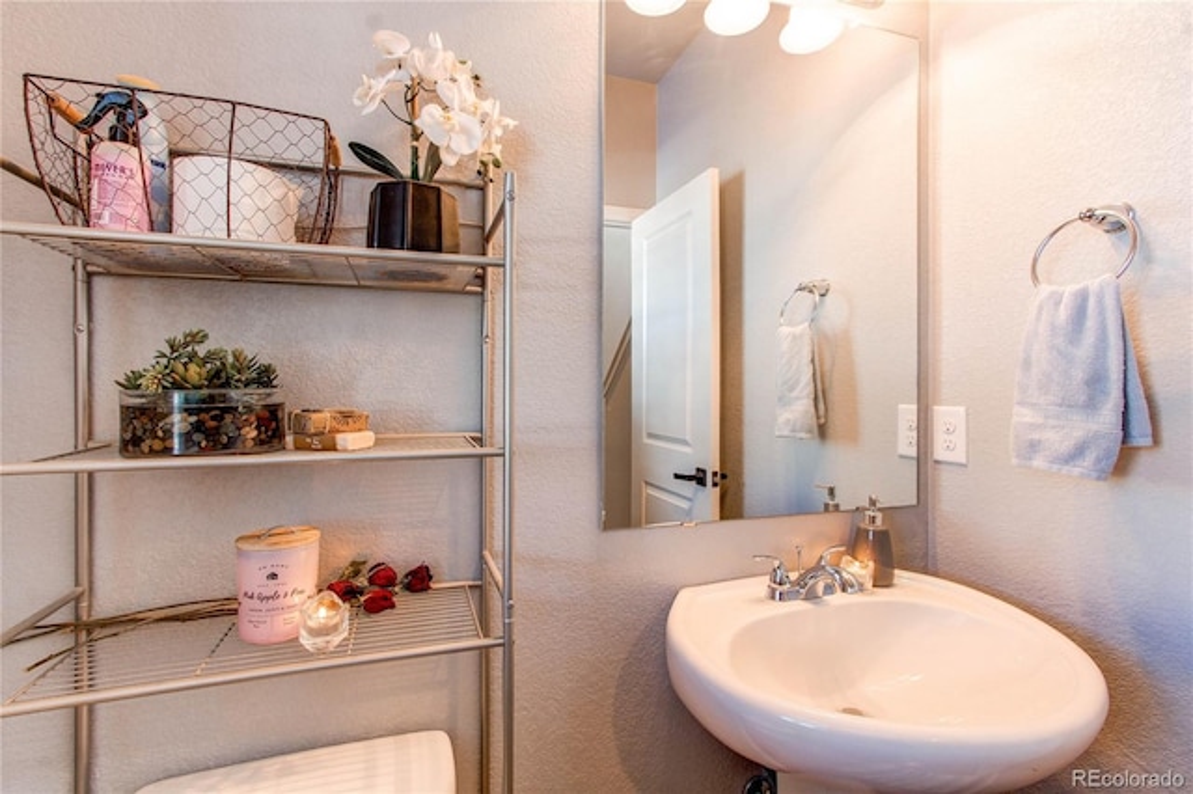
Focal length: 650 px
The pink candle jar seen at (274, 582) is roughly 10.5 cm across.
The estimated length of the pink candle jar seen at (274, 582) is 16.2 cm.
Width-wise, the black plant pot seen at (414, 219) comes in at 12.5 cm.
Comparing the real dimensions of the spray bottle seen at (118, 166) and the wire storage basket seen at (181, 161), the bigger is the wire storage basket.
